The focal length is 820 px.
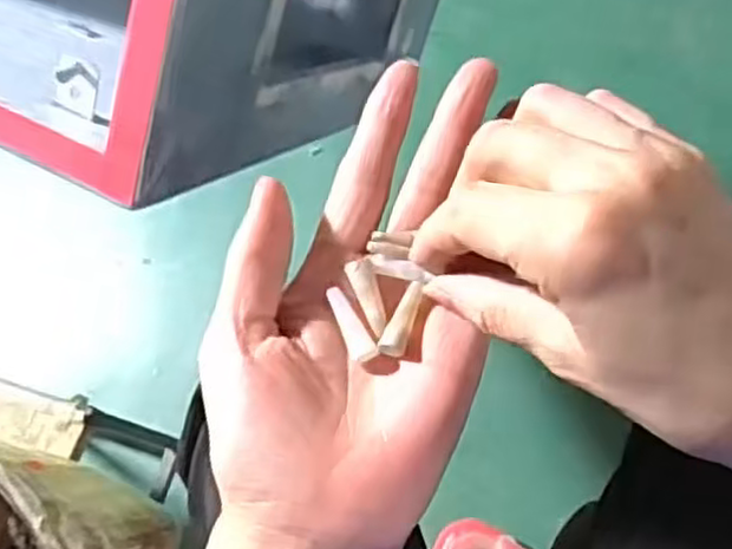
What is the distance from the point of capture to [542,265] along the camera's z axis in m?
0.201

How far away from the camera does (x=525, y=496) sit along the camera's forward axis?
3.443ft

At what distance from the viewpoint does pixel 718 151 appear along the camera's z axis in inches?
47.42

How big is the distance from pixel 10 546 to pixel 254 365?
553 mm

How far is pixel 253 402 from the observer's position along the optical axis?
250mm

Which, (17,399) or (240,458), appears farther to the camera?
(17,399)

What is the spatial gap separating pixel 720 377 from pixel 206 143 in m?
0.259

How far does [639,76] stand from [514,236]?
1165mm

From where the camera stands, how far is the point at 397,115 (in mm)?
281

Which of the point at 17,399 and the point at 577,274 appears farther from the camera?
the point at 17,399

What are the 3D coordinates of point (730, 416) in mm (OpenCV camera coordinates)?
(93, 36, 197)

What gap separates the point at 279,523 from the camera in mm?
246

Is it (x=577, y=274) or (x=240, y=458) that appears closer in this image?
(x=577, y=274)

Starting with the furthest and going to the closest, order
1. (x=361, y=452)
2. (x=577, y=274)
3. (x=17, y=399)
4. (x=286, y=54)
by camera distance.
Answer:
(x=17, y=399) > (x=286, y=54) > (x=361, y=452) > (x=577, y=274)

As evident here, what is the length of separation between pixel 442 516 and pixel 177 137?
33.29 inches

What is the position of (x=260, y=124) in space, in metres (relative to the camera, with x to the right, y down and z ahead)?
(-0.048, -0.071, 0.415)

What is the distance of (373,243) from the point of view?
0.906 feet

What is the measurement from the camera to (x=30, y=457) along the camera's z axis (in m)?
0.711

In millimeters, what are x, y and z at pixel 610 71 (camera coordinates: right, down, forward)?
(390, -322, 1274)

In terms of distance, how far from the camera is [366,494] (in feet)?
0.801

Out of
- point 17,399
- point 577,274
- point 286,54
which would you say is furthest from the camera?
point 17,399

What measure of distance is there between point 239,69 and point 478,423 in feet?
2.601

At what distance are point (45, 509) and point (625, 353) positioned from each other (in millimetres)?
592
